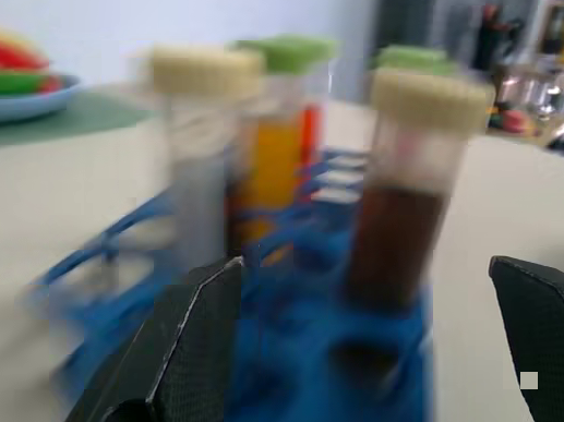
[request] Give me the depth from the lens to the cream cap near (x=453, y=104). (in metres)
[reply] 0.125 m.
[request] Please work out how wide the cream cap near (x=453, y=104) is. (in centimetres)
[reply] 1.5 cm.
